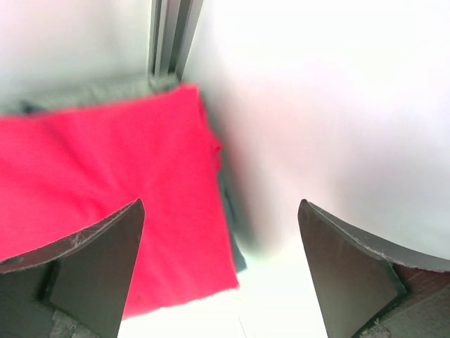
whats the distance to the red cloth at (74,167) from the gripper fingers
Say it as you would aloud. one hundred fifty-seven millimetres
